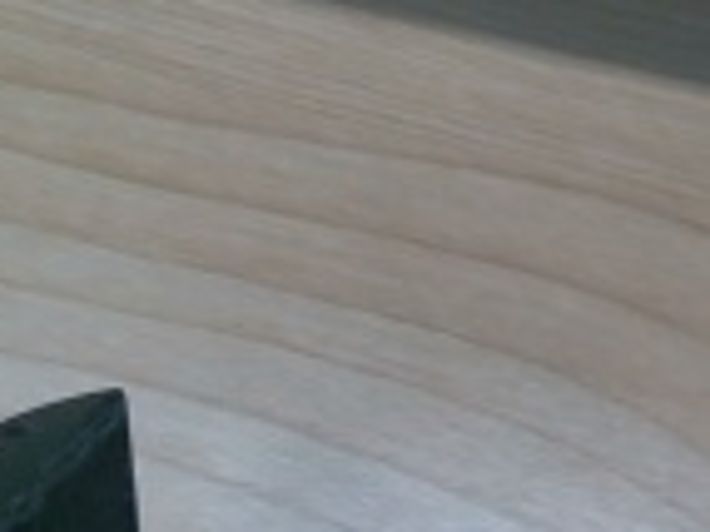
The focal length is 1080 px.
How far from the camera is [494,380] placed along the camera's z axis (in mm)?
119

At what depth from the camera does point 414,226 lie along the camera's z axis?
5.24 inches

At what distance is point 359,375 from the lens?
0.12 m

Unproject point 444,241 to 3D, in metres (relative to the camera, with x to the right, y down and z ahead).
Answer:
(0.011, -0.003, 0.131)

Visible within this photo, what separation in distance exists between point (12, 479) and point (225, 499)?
42 millimetres

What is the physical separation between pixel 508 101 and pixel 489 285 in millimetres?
30

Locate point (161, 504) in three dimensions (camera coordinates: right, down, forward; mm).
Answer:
(-20, 25, 115)

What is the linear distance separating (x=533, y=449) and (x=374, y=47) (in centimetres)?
6.5

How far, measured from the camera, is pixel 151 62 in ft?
0.51

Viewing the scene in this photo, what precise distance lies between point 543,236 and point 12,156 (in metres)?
0.07

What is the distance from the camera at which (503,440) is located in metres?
0.11

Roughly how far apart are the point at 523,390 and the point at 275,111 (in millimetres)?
53

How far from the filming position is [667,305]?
0.12 m

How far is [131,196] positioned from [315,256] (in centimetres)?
2.6

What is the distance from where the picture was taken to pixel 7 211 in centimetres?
14.2

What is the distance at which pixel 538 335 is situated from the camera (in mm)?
122

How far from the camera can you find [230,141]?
0.475 ft

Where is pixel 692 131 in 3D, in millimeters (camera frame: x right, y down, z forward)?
(43, -17, 137)
